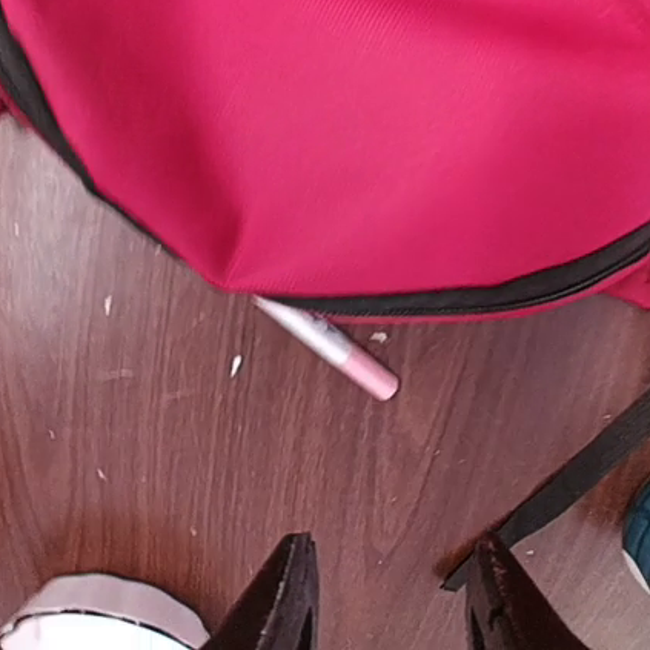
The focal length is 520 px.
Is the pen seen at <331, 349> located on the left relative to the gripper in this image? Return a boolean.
True
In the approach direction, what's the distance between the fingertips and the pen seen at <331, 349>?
136 millimetres.
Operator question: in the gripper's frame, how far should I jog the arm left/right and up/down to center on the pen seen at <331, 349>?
26 millimetres left, then 35 millimetres down.
